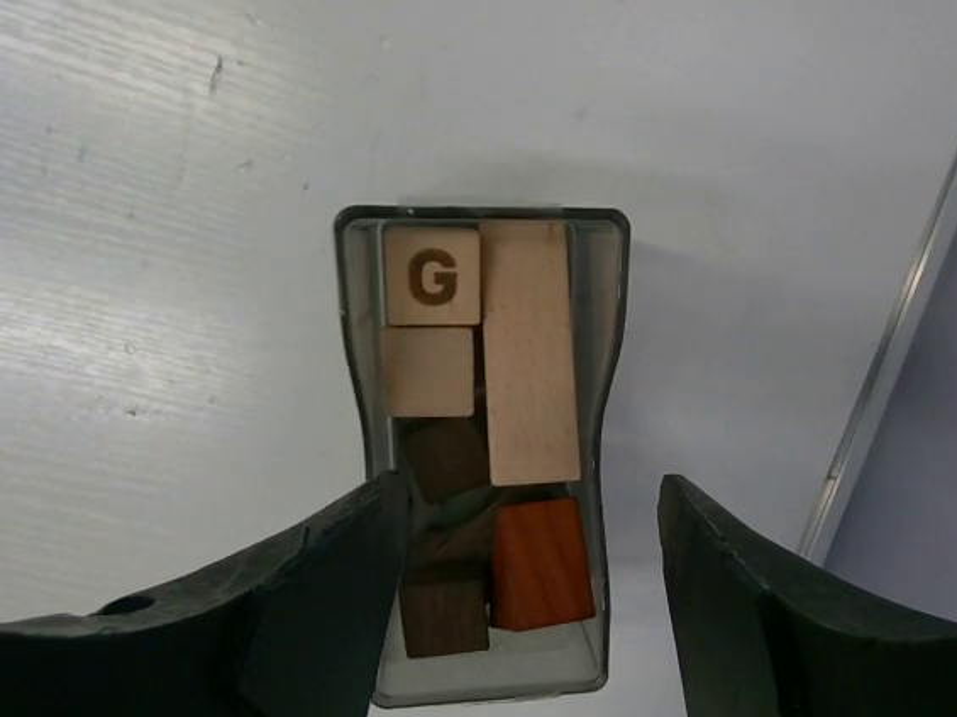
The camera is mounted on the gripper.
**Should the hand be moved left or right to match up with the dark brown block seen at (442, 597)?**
Left.

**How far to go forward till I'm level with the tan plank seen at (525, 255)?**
~9 centimetres.

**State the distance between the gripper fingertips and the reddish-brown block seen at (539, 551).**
~8 centimetres.

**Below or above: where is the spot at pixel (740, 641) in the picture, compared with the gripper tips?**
Below.

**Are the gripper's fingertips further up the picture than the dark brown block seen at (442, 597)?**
Yes.

